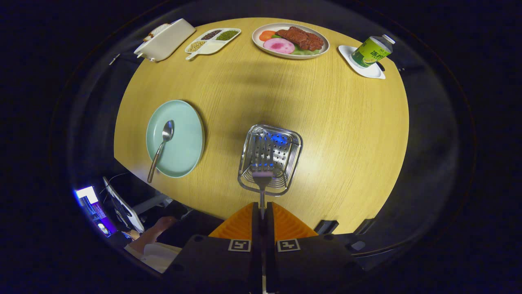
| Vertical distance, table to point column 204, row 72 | 0 inches |
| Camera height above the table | 11 inches |
